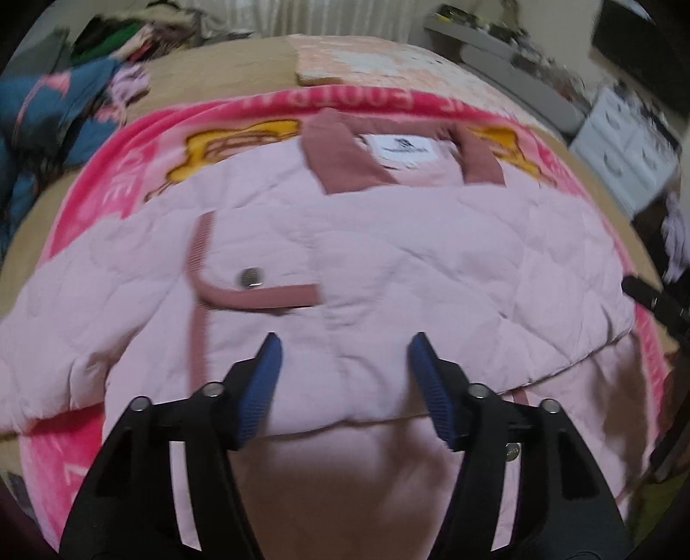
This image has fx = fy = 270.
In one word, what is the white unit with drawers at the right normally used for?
Storage
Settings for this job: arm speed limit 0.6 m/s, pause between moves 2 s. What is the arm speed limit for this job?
The arm speed limit is 0.6 m/s.
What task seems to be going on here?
Folding a jacket
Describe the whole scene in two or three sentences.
A pale pink quilted jacket with a darker pink collar lies on a bright pink patterned blanket on a bed, with part of it folded over. A black two-fingered gripper is in front of it, and another dark gripper is visible at the right edge. Behind are a pile of clothes, a curtain and white drawers.
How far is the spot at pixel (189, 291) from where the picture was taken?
6.3 inches.
